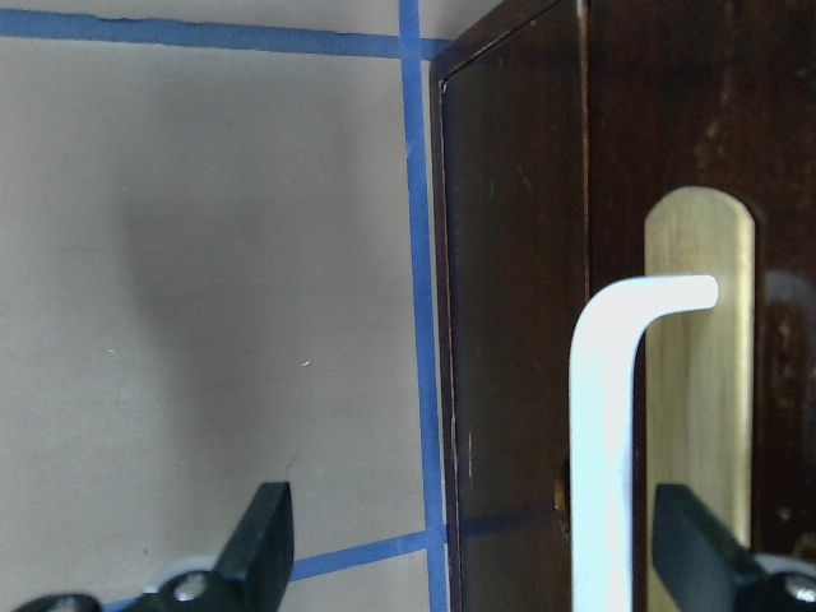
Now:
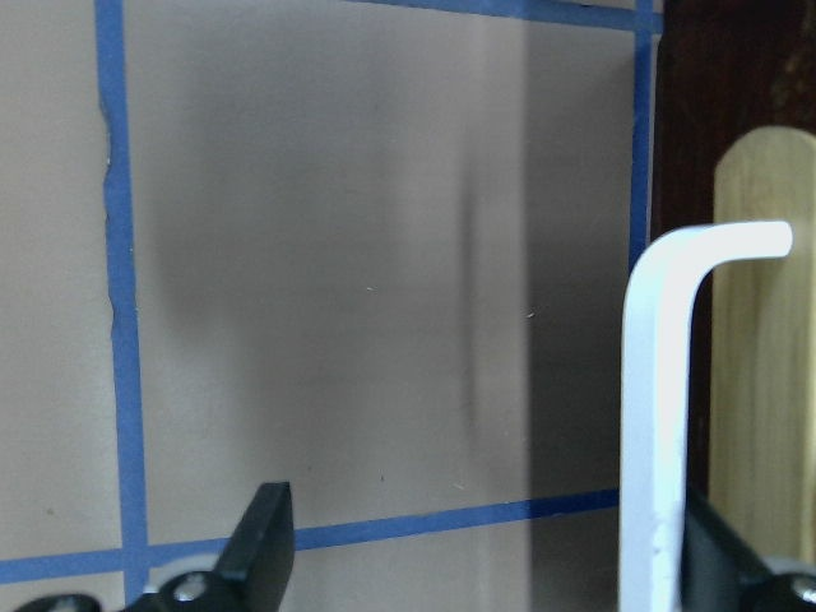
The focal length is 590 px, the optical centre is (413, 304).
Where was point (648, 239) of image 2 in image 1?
[432, 276]
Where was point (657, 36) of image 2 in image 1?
[426, 62]
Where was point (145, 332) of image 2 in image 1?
out of view
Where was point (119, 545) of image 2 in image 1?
out of view
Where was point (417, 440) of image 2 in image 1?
[177, 513]
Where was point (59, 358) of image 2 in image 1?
out of view
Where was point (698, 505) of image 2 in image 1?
on the gripper
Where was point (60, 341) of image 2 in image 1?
out of view
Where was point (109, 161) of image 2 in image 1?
out of view
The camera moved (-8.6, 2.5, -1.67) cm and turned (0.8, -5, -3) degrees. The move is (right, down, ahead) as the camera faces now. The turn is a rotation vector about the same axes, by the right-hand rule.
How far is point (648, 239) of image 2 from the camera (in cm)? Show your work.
Same point in image 1: (432, 276)
Lens distortion: small
Corrected for the turn = (432, 276) rotated by (-0.8, 5, 3) degrees = (485, 286)
Shift in x = 485 - 648 = -163 px
Pixels from centre = 485 - 413 = 72 px
Depth = (focal length * move right - pixels from centre * move ahead) / shift = (590 * (-8.6) - 72 * (-1.67)) / (-163) = (-5074 - (-120.24)) / (-163) = -4953.76 / (-163) = 30.4 cm
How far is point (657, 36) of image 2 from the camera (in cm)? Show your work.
Same point in image 1: (426, 62)
Lens distortion: small
Corrected for the turn = (426, 62) rotated by (-0.8, 5, 3) degrees = (490, 72)
Shift in x = 490 - 657 = -167 px
Pixels from centre = 490 - 413 = 77 px
Depth = (focal length * move right - pixels from centre * move ahead) / shift = (590 * (-8.6) - 77 * (-1.67)) / (-167) = (-5074 - (-128.59)) / (-167) = -4945.41 / (-167) = 29.6 cm
